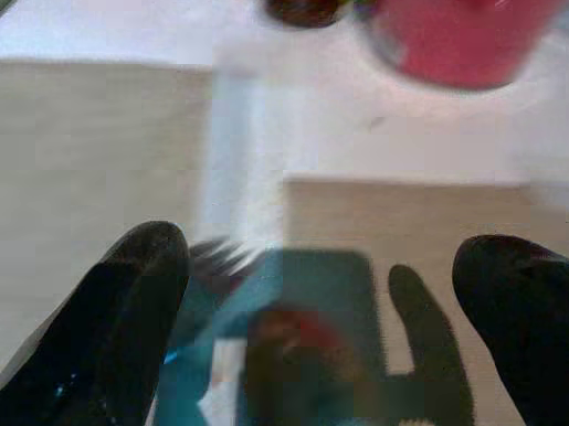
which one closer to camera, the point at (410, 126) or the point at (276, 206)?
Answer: the point at (276, 206)
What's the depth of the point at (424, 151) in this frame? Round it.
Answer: about 0.22 meters
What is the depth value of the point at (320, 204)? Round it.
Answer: about 0.19 meters
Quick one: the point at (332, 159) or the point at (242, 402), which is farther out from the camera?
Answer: the point at (332, 159)
